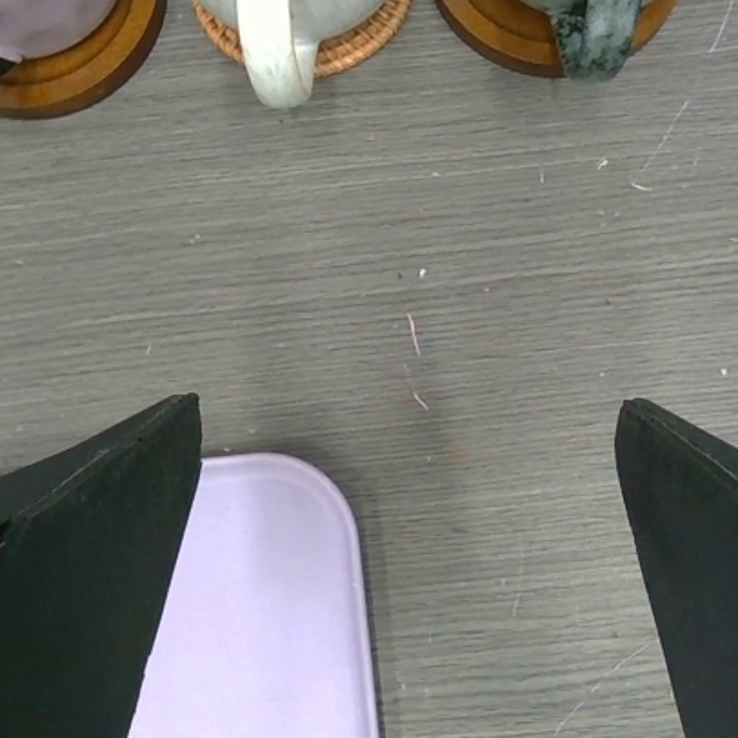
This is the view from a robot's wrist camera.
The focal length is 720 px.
<question>depth of the woven-looking coaster at (349, 48)
[A] 18 cm
[B] 47 cm
[C] 29 cm</question>
<answer>C</answer>
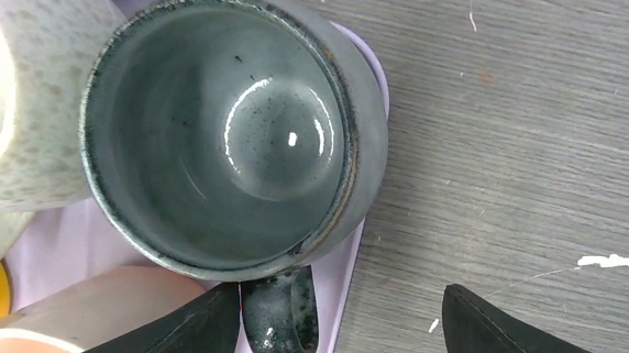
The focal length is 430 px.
<question>depth of the tray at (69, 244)
[A] 41 cm
[B] 22 cm</question>
<answer>B</answer>
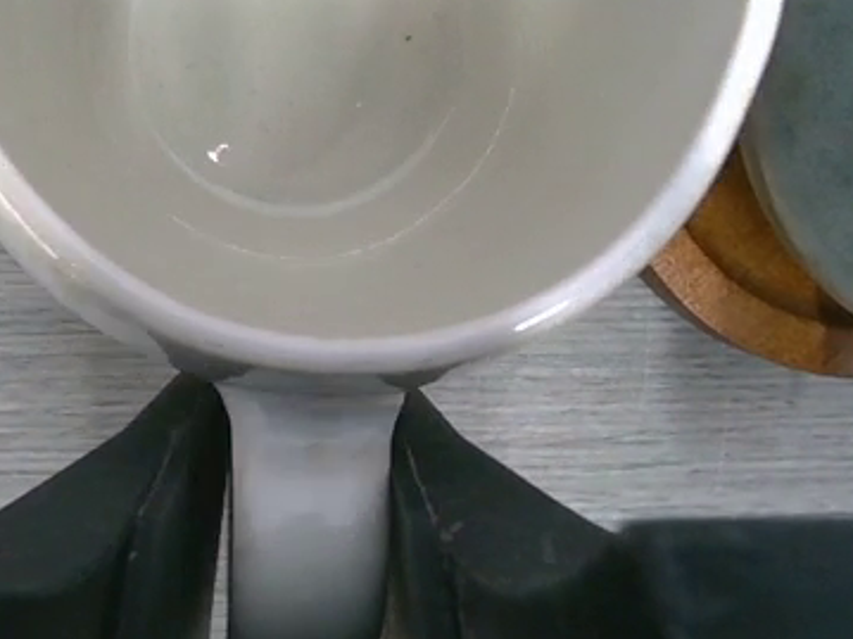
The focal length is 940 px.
<question>depth of the white cup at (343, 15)
[A] 29 cm
[B] 15 cm
[C] 55 cm
[D] 8 cm</question>
<answer>B</answer>
